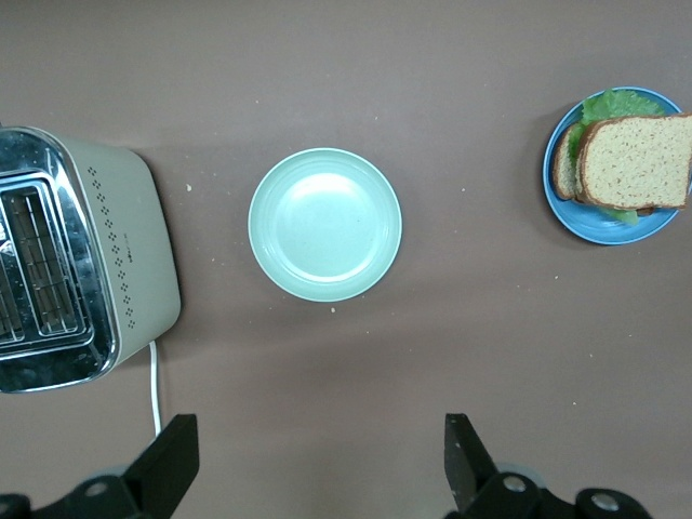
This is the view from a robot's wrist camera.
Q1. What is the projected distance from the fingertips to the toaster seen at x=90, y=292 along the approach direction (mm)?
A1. 230 mm.

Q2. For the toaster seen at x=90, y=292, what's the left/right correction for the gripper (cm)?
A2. 23.5 cm left.

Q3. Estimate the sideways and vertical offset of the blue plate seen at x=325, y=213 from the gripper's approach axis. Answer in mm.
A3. 22 mm left / 94 mm up.

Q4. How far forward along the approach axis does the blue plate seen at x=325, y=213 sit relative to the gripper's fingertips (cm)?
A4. 40.3 cm.

